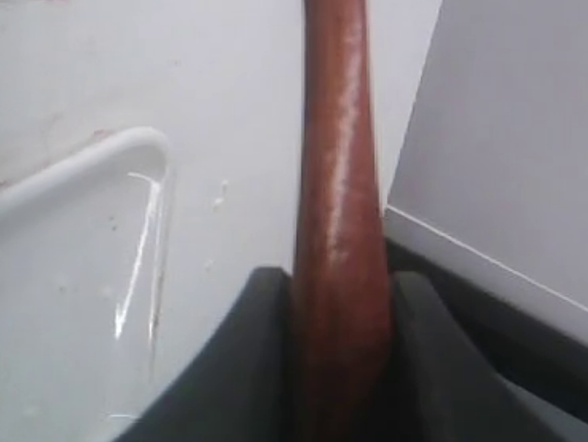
What's the z-distance of pixel [410, 171] from the camera?
It's 111.3 cm away.

What depth does the camera see pixel [93, 185] at?
The camera is 28.1 cm from pixel [93, 185].

how far is it pixel [410, 171] to pixel [236, 50]
It's about 81.0 cm.

Please report the distance between the lens and pixel [102, 324].
32.6 cm from the camera.

